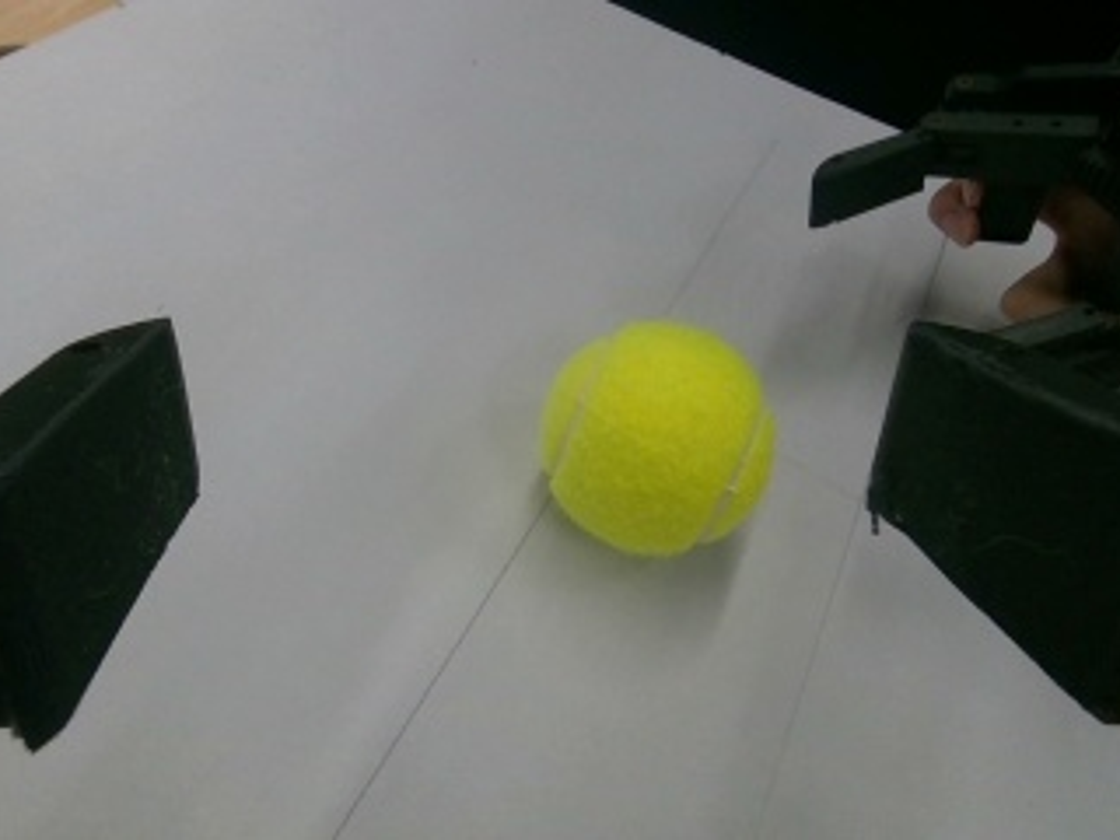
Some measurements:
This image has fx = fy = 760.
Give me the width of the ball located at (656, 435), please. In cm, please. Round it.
6 centimetres
